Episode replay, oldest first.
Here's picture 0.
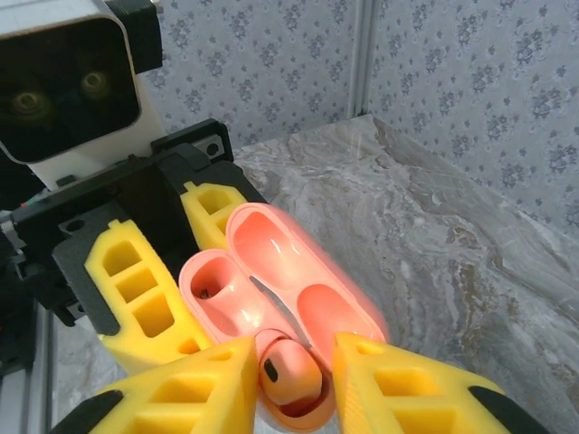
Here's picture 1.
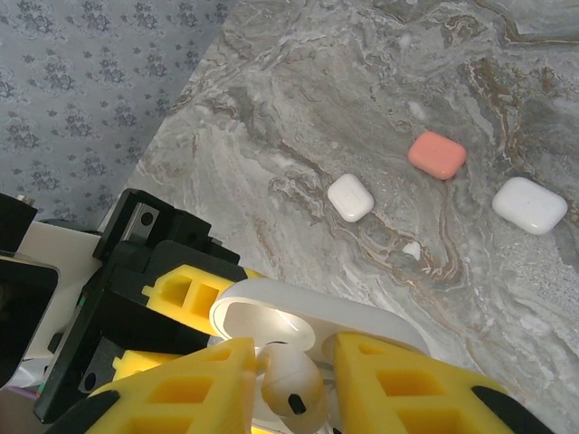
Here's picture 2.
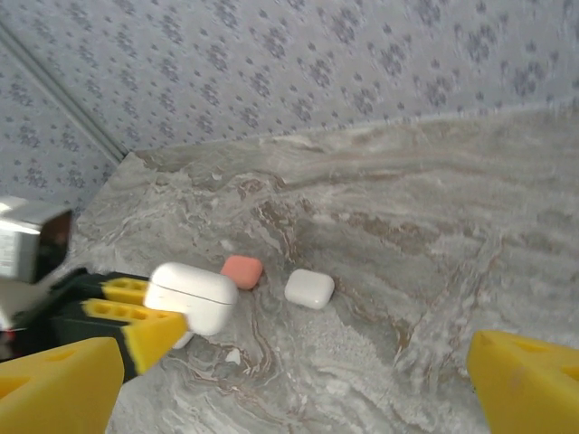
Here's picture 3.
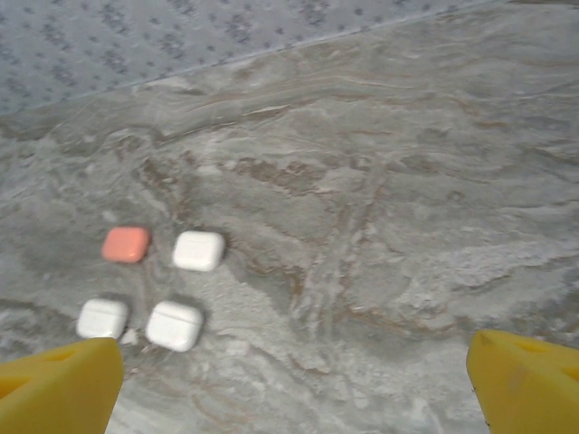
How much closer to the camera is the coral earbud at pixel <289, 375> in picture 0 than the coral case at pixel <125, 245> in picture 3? 0.34 m
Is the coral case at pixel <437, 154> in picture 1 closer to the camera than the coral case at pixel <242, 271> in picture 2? yes
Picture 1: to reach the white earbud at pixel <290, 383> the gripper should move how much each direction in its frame left 0.00 m / down 0.00 m / back 0.01 m
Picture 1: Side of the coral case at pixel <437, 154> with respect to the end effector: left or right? right
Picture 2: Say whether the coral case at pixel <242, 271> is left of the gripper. yes
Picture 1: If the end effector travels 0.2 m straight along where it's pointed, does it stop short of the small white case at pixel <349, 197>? yes
